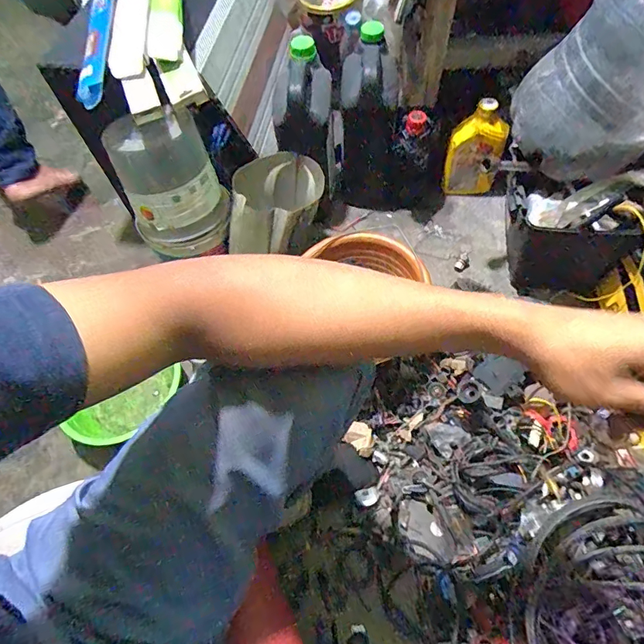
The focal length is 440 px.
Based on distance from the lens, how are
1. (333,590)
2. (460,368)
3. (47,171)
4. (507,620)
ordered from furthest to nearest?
(47,171) > (460,368) > (333,590) > (507,620)

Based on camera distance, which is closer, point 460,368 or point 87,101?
point 87,101

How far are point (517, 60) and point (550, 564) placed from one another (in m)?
0.895

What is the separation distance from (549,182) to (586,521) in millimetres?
575

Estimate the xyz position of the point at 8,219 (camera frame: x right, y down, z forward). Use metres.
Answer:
(-0.761, -0.249, 1.067)

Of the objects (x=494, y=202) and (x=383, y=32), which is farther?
(x=494, y=202)

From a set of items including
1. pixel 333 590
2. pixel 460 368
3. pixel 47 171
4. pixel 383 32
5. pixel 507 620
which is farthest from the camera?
pixel 47 171

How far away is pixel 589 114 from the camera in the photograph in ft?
2.350

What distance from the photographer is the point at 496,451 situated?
69.4 cm

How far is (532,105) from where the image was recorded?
750 millimetres

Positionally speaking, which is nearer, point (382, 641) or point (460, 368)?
point (382, 641)

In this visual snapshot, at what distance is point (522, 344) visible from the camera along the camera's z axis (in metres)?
0.297

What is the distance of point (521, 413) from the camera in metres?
0.737

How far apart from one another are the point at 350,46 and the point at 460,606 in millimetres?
1041

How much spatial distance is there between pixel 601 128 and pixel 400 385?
547 millimetres

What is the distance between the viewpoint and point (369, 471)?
2.488 feet

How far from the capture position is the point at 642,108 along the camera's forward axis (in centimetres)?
69.3

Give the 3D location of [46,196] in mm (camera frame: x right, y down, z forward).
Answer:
(-655, -299, 1042)

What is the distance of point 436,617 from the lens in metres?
0.646

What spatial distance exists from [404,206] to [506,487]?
692 mm

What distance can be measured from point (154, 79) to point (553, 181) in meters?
0.712

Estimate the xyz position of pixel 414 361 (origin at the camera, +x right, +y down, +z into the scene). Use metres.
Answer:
(0.171, 0.074, 0.809)

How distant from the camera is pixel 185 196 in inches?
29.10
